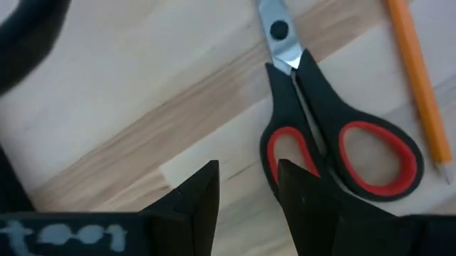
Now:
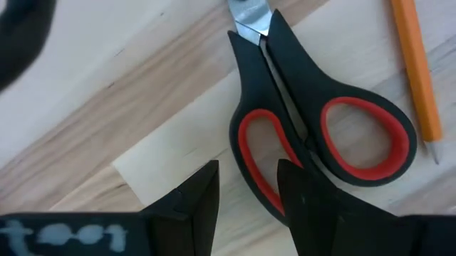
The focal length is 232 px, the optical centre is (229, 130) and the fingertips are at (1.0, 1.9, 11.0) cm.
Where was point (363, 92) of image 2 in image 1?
[376, 118]
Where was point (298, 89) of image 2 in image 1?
[321, 112]
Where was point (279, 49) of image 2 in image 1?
[306, 79]
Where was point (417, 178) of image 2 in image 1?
[431, 196]
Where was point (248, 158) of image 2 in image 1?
[274, 170]
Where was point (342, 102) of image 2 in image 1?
[357, 125]
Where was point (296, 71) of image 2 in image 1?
[319, 97]
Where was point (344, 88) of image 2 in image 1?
[359, 114]
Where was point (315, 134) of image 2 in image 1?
[334, 152]
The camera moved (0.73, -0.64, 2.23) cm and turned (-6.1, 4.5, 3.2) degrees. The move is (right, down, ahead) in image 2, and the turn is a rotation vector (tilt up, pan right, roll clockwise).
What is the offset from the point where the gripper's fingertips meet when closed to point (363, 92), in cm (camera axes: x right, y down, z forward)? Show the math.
Same point in image 1: (376, 118)
Lens distortion: small
Without the rotation = (376, 118) rotated by (6.1, -4.5, -3.2) degrees = (352, 87)
Disparity in x = 352 - 363 = -11 px
Pixels from centre = 352 - 229 = 123 px
Depth = (focal length * move right - pixels from centre * move ahead) / disparity = (232 * 0.73 - 123 * 2.23) / (-11) = (169.36 - 274.29) / (-11) = -104.93 / (-11) = 9.5 cm
Right of the camera = (x - centre x) * depth / focal length = (363 - 229) * 9.5 / 232 = 5.5 cm
Down from the camera = (y - centre y) * depth / focal length = (92 - 130) * 9.5 / 232 = -1.6 cm
Offset = (right, down, depth) - fingertips = (5.5, -1.6, 9.5) - (1.0, 1.9, 11.0) = (4.5, -3.5, -1.5) cm
Between the fingers? no
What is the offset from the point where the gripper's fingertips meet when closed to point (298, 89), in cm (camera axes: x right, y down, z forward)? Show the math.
Same point in image 1: (321, 112)
Lens distortion: small
Without the rotation = (321, 112) rotated by (6.1, -4.5, -3.2) degrees = (300, 83)
Disparity in y = 83 - 89 = -6 px, too small to triangulate
Estimated depth ~ 9.9 cm
Right of the camera = (x - centre x) * depth / focal length = (298 - 229) * 9.9 / 232 = 2.9 cm
Down from the camera = (y - centre y) * depth / focal length = (89 - 130) * 9.9 / 232 = -1.7 cm
Offset = (right, down, depth) - fingertips = (2.9, -1.7, 9.9) - (1.0, 1.9, 11.0) = (1.9, -3.6, -1.1) cm
Between the fingers? no
